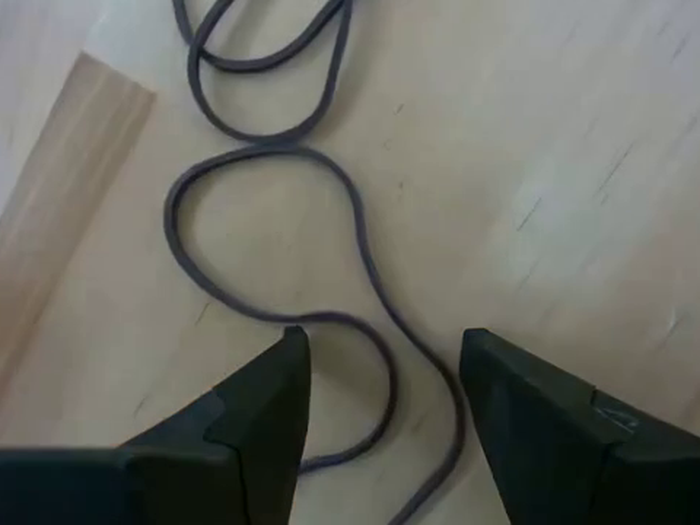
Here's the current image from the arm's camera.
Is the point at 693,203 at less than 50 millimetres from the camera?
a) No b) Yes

a

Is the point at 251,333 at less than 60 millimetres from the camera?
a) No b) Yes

a

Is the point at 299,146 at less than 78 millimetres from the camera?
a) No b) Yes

a

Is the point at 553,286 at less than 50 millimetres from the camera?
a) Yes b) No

b

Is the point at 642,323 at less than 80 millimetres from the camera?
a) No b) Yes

a

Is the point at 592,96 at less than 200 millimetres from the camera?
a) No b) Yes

b

